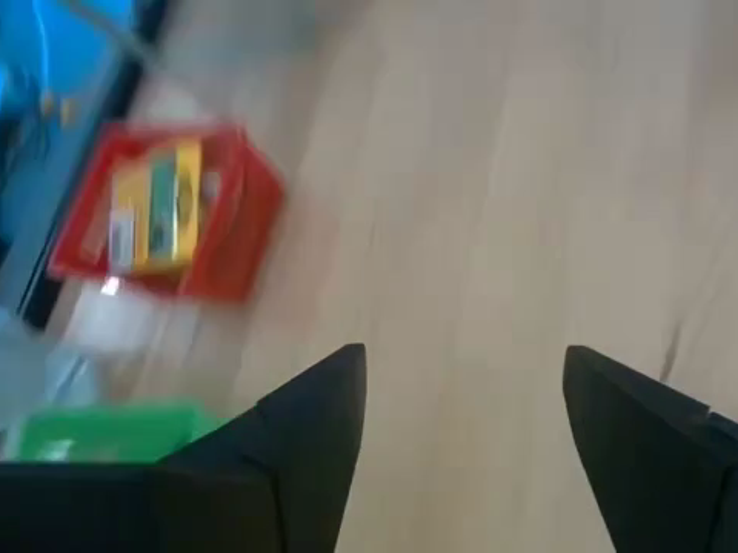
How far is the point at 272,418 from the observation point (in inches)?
2.81

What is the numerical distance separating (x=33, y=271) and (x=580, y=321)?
18.15 inches

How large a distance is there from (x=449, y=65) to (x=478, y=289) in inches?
5.98

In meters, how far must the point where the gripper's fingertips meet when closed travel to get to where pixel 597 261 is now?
0.15

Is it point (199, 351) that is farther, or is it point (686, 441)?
point (199, 351)

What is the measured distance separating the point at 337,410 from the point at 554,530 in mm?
168

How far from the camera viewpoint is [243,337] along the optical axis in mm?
330

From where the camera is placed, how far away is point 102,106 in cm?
50.1

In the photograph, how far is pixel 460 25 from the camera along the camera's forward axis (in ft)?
1.04

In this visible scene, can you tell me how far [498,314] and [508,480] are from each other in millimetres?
77

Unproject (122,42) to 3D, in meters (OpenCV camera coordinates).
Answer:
(-0.229, -0.219, 0.489)

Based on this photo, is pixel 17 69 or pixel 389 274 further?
pixel 17 69

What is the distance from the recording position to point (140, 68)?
1.682 feet

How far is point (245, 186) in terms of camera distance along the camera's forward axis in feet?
1.04

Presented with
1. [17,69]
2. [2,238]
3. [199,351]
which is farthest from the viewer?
[17,69]

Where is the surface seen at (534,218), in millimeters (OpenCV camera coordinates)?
(85, -30, 249)

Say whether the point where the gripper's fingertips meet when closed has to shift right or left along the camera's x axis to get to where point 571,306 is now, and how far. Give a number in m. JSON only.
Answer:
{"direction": "right", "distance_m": 0.074}

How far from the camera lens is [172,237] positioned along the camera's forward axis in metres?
0.31

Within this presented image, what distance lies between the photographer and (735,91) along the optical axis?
0.703 ft

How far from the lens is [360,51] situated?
14.13 inches

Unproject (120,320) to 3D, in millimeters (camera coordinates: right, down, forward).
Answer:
(-192, 34, 406)

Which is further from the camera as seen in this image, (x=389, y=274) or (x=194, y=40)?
(x=194, y=40)

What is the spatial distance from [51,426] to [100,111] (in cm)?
31.4

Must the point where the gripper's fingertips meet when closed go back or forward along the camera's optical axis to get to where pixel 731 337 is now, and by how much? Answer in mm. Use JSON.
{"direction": "forward", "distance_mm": 79}

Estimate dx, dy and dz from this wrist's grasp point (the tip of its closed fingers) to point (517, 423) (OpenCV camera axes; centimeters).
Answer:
(4.7, 4.7, 11.4)

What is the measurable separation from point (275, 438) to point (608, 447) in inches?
2.21

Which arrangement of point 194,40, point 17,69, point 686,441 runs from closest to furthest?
point 686,441
point 194,40
point 17,69
